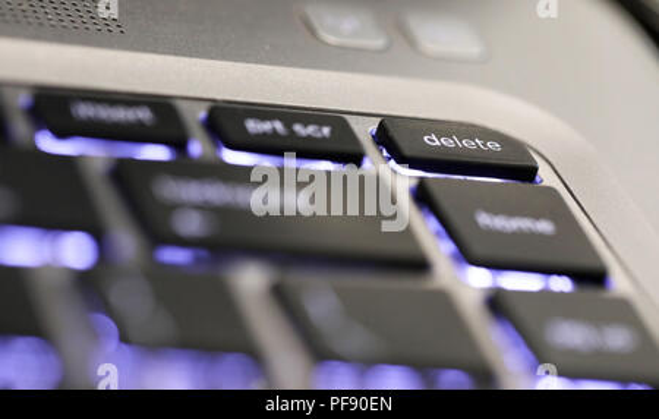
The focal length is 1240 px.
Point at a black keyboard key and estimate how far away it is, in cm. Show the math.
Pixel: (236, 223)
Edges: (119, 182), (423, 258)
Span in the image = sqrt((423 - 119)^2 + (258 - 182)^2) = 313 px
Physical span: about 3.2 cm
Depth = focal length * physical span / span in the image = 1240 * 3.2 / 313 = 12.7 cm
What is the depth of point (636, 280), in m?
0.141
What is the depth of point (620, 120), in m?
0.172
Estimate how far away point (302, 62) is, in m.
0.162
